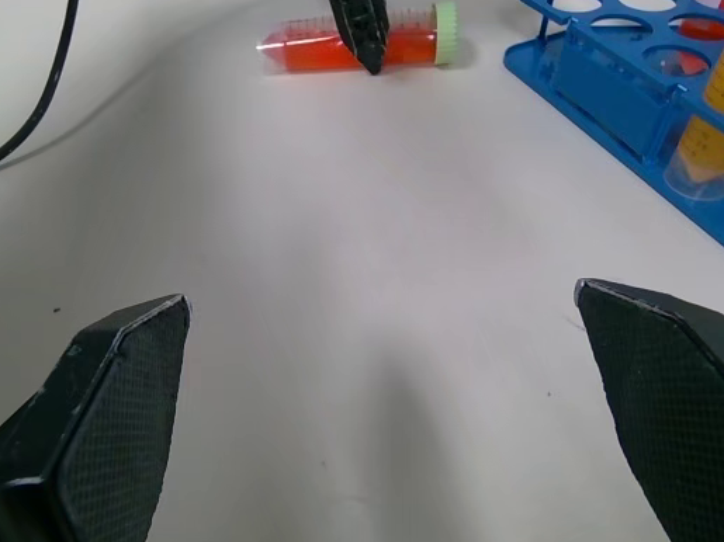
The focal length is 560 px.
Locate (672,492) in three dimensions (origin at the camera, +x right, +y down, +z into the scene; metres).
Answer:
(0.041, 0.029, 0.075)

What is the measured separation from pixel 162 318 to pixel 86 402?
25 millimetres

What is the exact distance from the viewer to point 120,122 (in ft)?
0.933

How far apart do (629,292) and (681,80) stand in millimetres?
191

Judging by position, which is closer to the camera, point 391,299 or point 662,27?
point 391,299

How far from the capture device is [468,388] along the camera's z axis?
18.3 cm

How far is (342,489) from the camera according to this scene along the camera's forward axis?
0.526ft

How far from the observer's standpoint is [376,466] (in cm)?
16.5

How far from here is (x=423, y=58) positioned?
0.315 metres

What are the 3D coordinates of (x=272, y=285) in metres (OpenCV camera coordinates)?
(-0.034, 0.006, 0.213)

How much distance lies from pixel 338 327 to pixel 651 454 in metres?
0.130

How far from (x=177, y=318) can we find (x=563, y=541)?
0.121 m

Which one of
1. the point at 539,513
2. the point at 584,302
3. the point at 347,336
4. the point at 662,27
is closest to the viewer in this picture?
the point at 584,302

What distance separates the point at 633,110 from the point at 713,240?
66 millimetres

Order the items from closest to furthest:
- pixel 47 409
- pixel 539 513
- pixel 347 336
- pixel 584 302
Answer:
pixel 47 409 → pixel 584 302 → pixel 539 513 → pixel 347 336

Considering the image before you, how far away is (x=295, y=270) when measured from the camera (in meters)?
0.218

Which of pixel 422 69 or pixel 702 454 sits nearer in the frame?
pixel 702 454

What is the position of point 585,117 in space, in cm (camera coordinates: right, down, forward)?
(11.2, -7.7, 28.2)

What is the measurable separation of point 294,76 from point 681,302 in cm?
27.7

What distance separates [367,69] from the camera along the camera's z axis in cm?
32.0

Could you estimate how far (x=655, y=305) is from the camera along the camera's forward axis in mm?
80

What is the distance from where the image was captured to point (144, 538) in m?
0.074

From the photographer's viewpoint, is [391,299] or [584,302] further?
[391,299]
